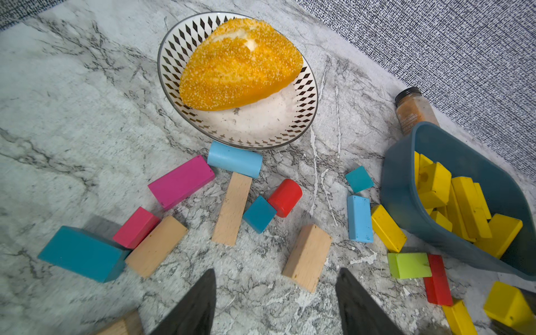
> Test item: indicate whether the pale wood block at pixel <231, 212> is located left or right of the gripper.
[A] right
[B] left
B
> Closer to the TCP: the patterned bowl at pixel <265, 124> or the yellow block at pixel <391, 235>?
[A] the patterned bowl
[B] the yellow block
A
> Straight-line distance, gripper fingertips to the teal bin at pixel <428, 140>?
[A] 35.7 cm
[B] 349.5 cm
[C] 163.4 cm
[D] 76.4 cm
A
> tcp to the pale wood block at pixel <231, 212> along the approach axis, how far
[A] 9.9 cm
[B] 17.1 cm
A
